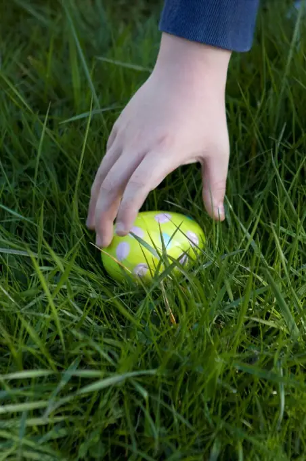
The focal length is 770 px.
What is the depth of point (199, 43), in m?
0.429
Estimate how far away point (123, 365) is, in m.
0.381
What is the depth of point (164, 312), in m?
0.421
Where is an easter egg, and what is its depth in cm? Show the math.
Pixel: (153, 245)
Opposite edges: (103, 263), (200, 228)
Size in the image = √((200 - 103)² + (263 - 228)²) = 103 px
True size ≈ 6.0 cm
Distance = focal length × true size / size in the image = 770 × 6.0 / 103 = 44.9 cm
